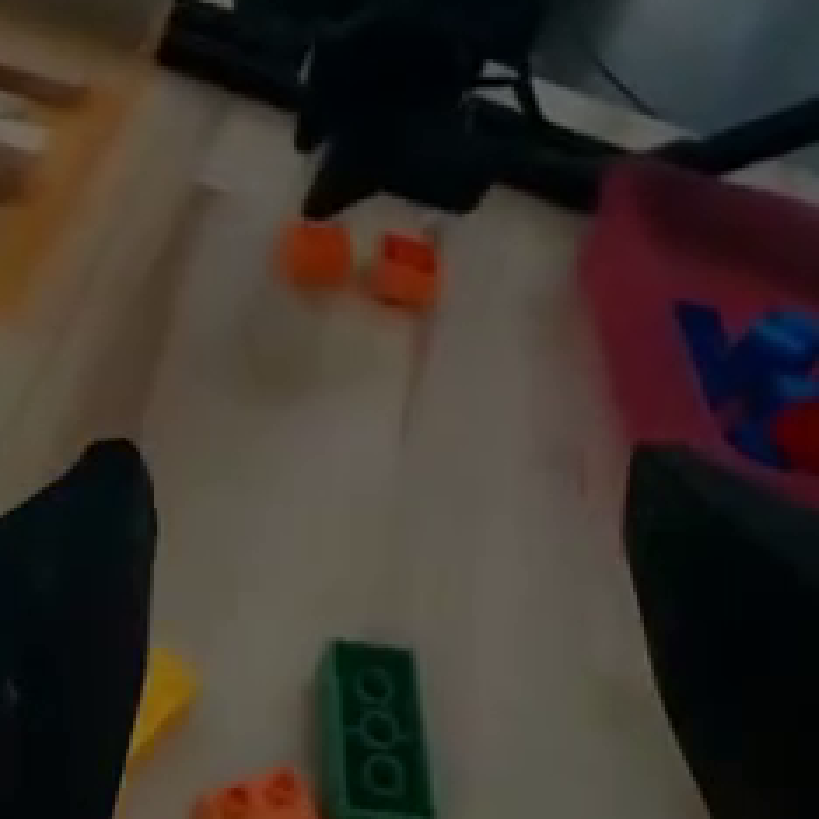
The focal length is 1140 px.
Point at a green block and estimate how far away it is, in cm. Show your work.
Position in the image: (379, 733)
Endpoints: (316, 745), (425, 745)
Apparent size = 425 - 316 = 109 px
Real size: about 3.6 cm
Depth = focal length * real size / apparent size = 1140 * 3.6 / 109 = 37.7 cm
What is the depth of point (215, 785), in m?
0.369
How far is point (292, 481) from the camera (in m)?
0.484
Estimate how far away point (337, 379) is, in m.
0.544
